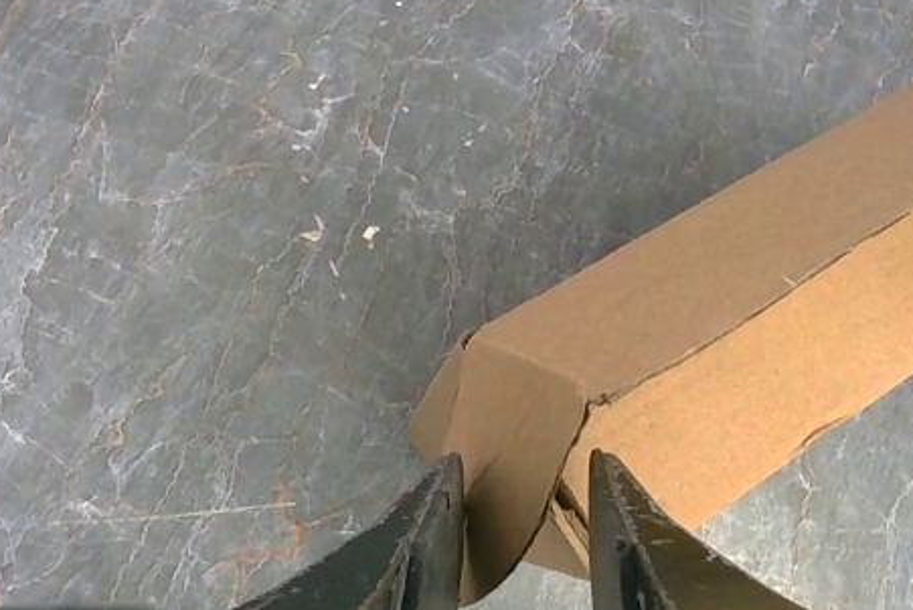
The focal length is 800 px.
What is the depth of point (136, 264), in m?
0.33
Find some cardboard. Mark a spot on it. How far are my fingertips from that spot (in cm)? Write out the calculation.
Where the fingertips would meet: pixel (522, 474), depth ≈ 14.9 cm
Cardboard: pixel (798, 296), depth ≈ 17.4 cm
Ahead = object depth - fingertip depth = 17.4 - 14.9 = 2.5 cm
Right of the fingertips ≈ 6.0 cm
Down from the fingertips ≈ -3.6 cm
Distance = √(ahead² + right² + down²) = √(2.5² + 6.0² + (-3.6)²) = 7.4 cm
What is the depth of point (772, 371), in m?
0.18
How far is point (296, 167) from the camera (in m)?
0.35
